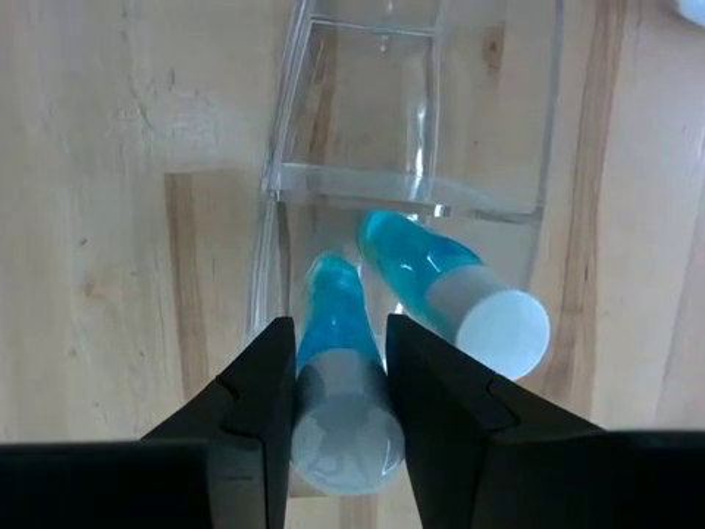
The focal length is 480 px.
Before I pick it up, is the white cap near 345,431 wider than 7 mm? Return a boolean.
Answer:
True
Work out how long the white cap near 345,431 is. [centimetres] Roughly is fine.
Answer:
3 cm.
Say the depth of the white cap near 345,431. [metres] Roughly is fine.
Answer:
0.08 m.
